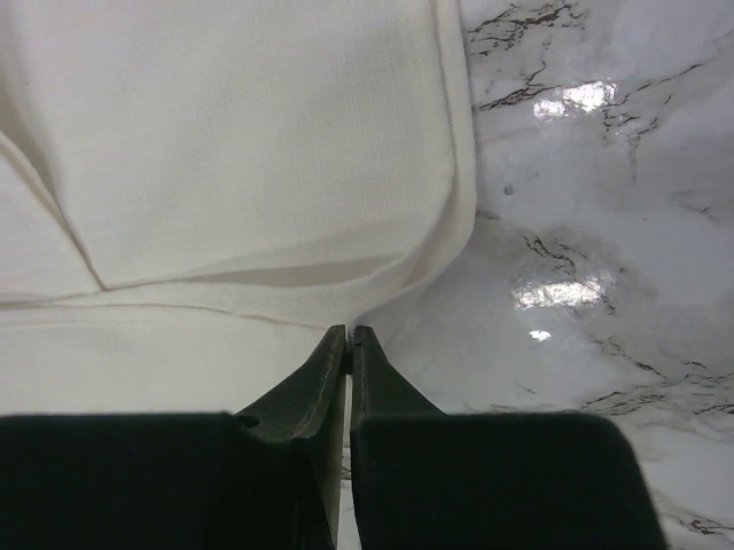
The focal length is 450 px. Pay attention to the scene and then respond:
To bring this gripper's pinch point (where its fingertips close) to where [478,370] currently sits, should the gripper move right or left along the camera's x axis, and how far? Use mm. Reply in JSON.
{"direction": "right", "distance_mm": 50}

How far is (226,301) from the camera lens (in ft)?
0.642

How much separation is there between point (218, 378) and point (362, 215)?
4.35 inches

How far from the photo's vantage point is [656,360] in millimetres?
164

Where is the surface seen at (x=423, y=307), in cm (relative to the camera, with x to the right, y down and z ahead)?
(2.1, 1.2, 17.7)

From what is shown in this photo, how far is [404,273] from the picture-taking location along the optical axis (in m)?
0.171

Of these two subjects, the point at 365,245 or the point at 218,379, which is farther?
the point at 218,379

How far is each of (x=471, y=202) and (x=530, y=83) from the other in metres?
0.042

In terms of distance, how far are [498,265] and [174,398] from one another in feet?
0.562

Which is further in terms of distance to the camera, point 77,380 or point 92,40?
point 77,380

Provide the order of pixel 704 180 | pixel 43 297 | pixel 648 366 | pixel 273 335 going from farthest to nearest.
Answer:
1. pixel 43 297
2. pixel 273 335
3. pixel 648 366
4. pixel 704 180

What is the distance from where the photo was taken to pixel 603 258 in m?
0.156

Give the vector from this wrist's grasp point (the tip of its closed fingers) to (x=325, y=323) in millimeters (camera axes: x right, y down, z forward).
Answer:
(-13, 0, 39)

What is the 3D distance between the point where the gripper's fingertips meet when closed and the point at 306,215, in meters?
0.053

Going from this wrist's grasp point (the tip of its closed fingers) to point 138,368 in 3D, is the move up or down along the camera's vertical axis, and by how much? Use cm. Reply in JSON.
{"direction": "down", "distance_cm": 2.6}

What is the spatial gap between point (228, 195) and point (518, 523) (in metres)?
0.169

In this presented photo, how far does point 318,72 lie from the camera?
6.06 inches

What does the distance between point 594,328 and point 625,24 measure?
0.100 metres

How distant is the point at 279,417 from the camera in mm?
76

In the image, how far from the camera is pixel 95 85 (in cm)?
17.4

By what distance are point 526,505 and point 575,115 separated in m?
0.142

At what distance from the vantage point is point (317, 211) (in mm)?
171

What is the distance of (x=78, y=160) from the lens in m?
0.186

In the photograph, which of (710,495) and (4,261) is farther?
(4,261)

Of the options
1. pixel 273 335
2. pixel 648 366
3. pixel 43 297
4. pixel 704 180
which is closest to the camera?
pixel 704 180

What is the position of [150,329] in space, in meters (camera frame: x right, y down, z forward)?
(-0.104, 0.025, 0.213)

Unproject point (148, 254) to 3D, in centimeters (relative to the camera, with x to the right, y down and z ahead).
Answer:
(-9.7, -1.0, 19.6)
